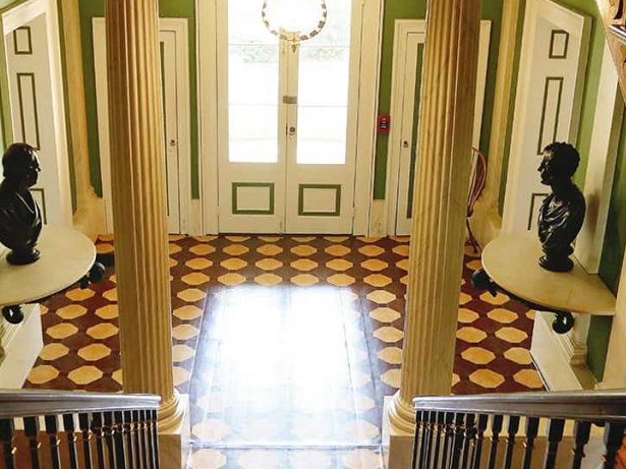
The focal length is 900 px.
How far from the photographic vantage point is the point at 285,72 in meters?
8.53

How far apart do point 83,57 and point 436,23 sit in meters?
4.76

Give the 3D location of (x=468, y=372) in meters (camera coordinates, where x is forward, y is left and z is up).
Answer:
(6.80, -1.17, -1.04)

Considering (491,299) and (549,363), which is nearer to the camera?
(549,363)

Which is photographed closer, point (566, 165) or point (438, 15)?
point (438, 15)

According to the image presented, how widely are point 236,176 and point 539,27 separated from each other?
329cm

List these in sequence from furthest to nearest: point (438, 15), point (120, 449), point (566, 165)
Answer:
point (566, 165)
point (438, 15)
point (120, 449)

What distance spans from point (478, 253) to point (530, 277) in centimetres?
287

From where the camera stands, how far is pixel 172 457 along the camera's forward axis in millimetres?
5391

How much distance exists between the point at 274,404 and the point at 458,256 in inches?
80.8

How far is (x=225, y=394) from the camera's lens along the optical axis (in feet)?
21.2

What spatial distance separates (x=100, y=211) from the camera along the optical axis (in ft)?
29.0

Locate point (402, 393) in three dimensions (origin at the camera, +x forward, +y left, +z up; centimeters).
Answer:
(538, -53, -95)

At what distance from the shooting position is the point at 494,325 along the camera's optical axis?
7505mm

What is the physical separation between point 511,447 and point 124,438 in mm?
1685

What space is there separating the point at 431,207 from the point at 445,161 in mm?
279

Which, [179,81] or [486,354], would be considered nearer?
[486,354]

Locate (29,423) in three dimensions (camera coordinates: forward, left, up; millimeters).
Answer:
(1879, 596, -397)

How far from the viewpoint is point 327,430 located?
20.0 feet

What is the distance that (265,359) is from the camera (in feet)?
22.8

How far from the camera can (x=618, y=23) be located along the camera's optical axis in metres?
2.52

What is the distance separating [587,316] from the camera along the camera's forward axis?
20.0 ft

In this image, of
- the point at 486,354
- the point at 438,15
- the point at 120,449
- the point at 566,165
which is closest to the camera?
the point at 120,449
